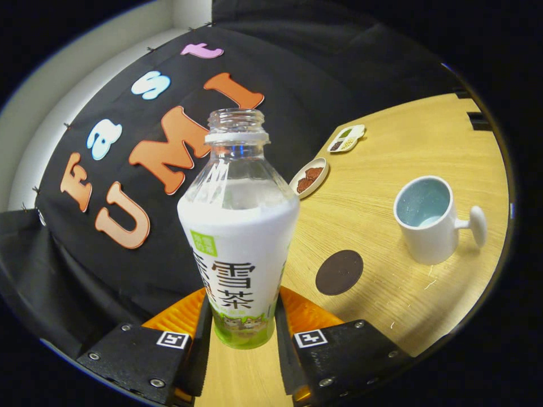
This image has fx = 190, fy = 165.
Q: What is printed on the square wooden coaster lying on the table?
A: The coaster is round and dark, with no visible print.
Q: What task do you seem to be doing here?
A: I seem to be gripping an open plastic bottle, perhaps to move it or pour from it.
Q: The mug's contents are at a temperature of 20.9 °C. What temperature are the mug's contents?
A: 20.9 °C
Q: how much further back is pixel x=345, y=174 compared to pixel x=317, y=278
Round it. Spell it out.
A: Twenty centimetres.
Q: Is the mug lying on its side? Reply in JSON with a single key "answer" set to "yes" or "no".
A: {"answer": "no"}
